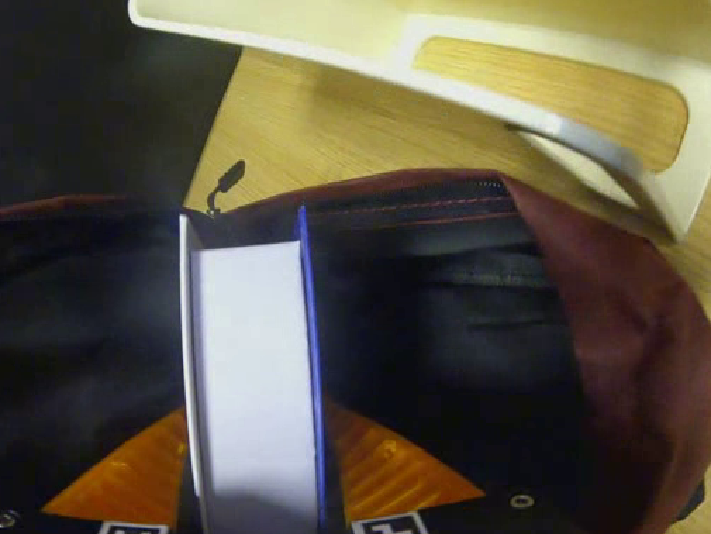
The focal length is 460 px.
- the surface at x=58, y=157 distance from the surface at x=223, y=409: 38.5 cm
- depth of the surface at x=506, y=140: 23.7 cm
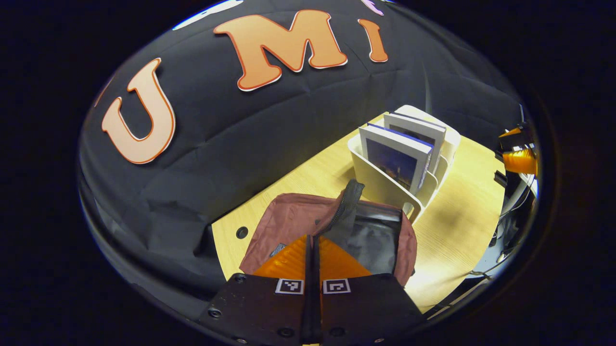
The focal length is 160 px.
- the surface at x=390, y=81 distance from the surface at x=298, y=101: 57.8 cm
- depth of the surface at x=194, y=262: 40.3 cm
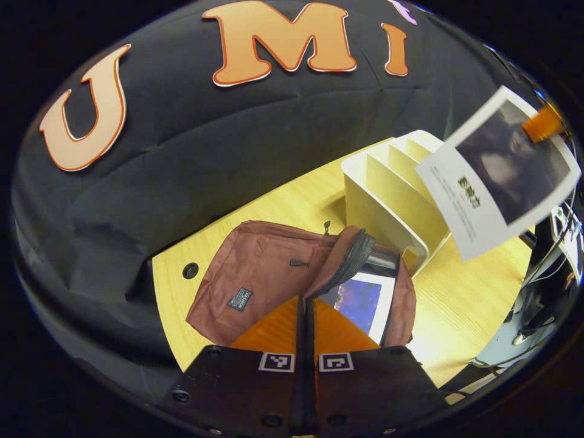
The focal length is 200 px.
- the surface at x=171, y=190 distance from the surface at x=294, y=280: 37.5 cm
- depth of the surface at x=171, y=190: 41.2 cm
